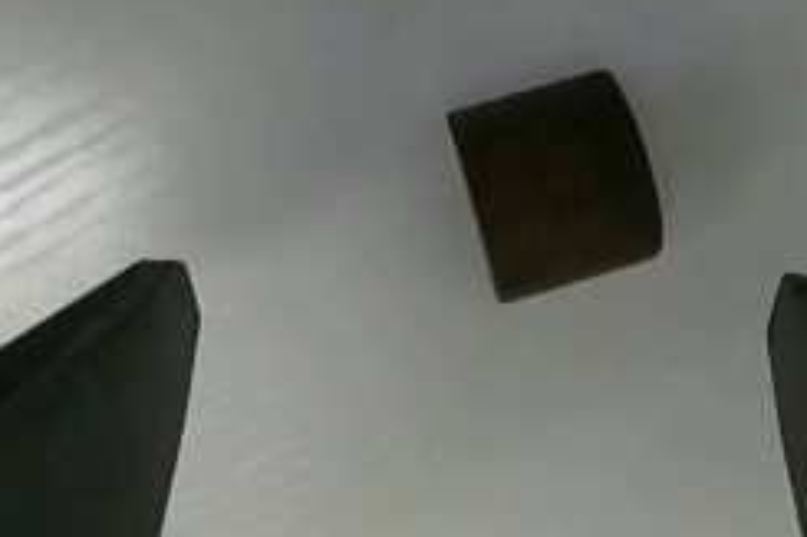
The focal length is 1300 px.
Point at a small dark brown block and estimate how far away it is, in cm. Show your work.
Location: (551, 159)
Edges: (533, 89), (587, 279)
Size in the image = sqrt((587 - 533)^2 + (279 - 89)^2) = 198 px
True size: about 3.4 cm
Distance from the camera = focal length * true size / size in the image = 1300 * 3.4 / 198 = 22.3 cm
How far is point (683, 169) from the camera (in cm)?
23.0
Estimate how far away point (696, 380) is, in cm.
24.1
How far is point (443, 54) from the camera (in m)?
0.220
